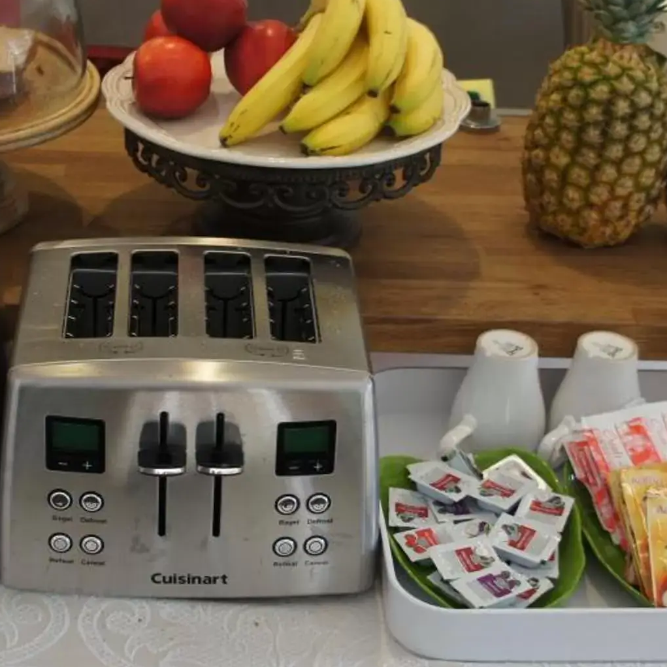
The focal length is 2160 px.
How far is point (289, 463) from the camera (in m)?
1.62
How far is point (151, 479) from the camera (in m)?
1.62
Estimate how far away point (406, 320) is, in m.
1.87
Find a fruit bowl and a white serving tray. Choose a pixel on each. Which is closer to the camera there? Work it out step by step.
Fruit bowl: pixel (272, 168), depth ≈ 184.7 cm
White serving tray: pixel (643, 624), depth ≈ 161.8 cm
Depths: 161.8 < 184.7
Closer: white serving tray
